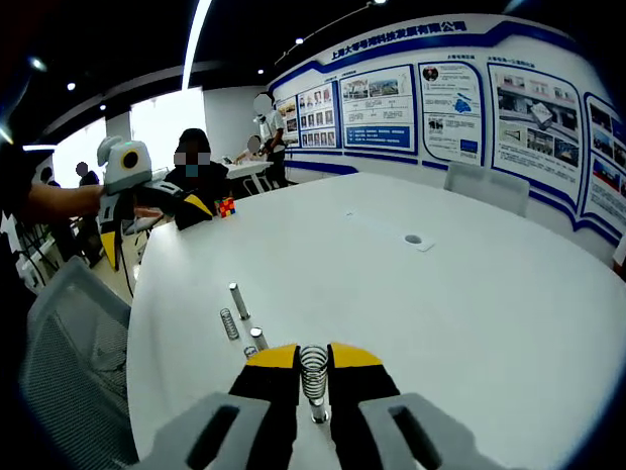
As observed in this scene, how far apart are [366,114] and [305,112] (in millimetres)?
1444

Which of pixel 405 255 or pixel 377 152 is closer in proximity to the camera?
pixel 405 255

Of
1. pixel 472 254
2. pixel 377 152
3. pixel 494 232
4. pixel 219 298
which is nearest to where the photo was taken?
pixel 219 298

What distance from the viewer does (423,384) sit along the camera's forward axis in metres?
0.161

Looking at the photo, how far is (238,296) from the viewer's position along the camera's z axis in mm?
259

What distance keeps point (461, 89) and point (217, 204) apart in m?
2.181

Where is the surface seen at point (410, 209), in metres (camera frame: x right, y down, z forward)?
(0.306, -0.082, 0.619)

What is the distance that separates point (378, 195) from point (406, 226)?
0.943ft

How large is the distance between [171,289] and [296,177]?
422.3 cm

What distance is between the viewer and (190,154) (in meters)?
0.846

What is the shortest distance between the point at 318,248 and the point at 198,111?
4.852 meters

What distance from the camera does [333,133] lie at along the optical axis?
2.995 m

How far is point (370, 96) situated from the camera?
86.04 inches

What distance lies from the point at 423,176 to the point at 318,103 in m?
2.096

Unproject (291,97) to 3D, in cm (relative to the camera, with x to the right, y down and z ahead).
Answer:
(-42.6, -269.2, 353.4)

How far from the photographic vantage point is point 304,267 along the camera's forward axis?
1.269 feet

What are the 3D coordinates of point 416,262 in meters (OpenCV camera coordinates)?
(0.195, 0.050, 0.366)

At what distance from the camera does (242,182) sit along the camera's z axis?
7.746ft

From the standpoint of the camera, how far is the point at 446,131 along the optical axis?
1599 millimetres

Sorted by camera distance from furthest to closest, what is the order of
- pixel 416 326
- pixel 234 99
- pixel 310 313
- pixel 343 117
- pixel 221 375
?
pixel 234 99
pixel 343 117
pixel 310 313
pixel 416 326
pixel 221 375

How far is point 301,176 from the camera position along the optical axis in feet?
13.660

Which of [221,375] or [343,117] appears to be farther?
[343,117]

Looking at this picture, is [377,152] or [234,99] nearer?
[377,152]
